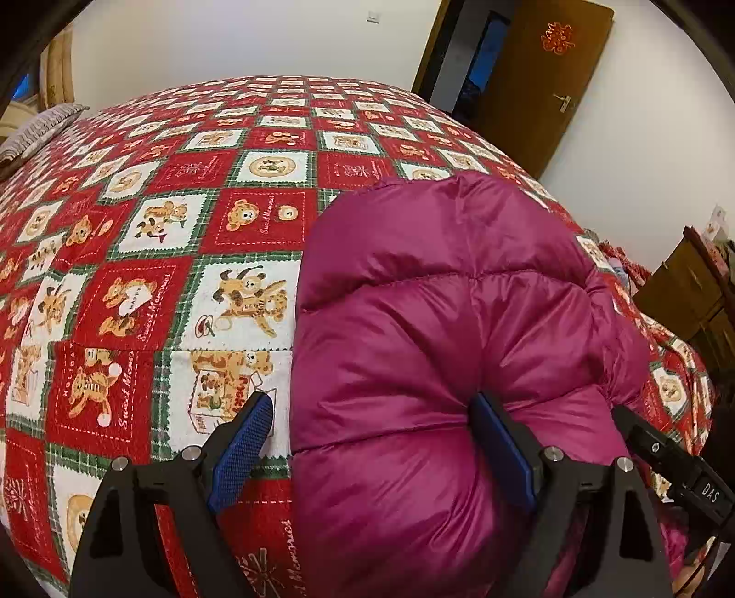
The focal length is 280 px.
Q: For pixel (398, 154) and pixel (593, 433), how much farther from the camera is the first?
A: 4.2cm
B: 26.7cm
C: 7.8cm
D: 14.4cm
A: B
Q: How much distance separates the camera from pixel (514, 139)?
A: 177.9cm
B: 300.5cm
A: A
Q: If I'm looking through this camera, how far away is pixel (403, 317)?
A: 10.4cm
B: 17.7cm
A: A
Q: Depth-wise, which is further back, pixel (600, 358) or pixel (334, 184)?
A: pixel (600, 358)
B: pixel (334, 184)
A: B
